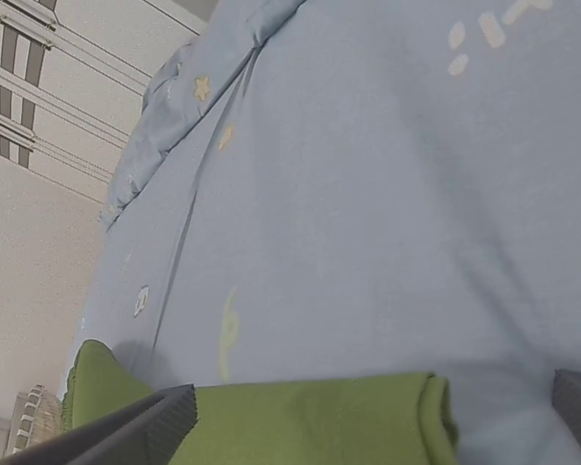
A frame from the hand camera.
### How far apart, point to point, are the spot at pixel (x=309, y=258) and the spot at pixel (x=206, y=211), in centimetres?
About 18.6 centimetres

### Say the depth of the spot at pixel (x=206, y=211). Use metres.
About 0.336 metres

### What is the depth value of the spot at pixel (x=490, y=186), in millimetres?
About 103 millimetres

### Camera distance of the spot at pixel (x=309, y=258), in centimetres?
About 17.1 centimetres

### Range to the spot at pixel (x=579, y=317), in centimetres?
About 6.9 centimetres

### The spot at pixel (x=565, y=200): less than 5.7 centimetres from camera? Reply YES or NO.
NO

